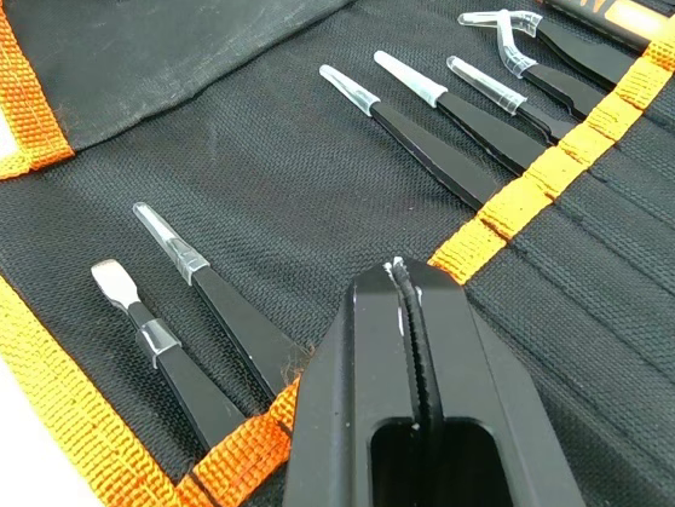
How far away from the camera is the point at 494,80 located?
0.432 feet

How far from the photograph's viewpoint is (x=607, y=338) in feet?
0.299

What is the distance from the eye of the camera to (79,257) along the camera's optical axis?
0.372 feet

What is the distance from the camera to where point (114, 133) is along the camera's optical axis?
0.133 metres

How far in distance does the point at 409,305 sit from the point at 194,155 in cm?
7.9

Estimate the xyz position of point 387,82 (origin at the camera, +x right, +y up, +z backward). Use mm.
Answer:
(15, 50, -139)

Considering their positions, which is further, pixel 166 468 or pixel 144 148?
pixel 144 148

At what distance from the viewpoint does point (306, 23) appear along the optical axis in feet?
0.491

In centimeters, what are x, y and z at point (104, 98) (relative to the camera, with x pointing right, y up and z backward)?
(-6.9, 4.6, -14.0)

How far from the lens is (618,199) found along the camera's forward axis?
0.109 metres

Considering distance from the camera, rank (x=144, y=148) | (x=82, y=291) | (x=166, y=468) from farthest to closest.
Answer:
(x=144, y=148)
(x=82, y=291)
(x=166, y=468)

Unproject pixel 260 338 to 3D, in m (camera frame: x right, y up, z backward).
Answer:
(-0.016, -0.017, -0.099)

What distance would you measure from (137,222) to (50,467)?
2.20 inches

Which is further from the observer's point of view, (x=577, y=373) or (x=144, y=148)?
(x=144, y=148)

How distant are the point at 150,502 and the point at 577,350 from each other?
8.2 cm

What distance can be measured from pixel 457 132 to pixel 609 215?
0.043 meters

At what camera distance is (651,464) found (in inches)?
3.07

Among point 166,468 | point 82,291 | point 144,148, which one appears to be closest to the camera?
point 166,468

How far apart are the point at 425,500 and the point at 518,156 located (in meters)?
0.084

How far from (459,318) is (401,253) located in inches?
1.51

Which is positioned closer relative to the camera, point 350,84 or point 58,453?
point 58,453

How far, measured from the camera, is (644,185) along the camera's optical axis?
11.1cm

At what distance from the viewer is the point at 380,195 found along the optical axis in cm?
11.9
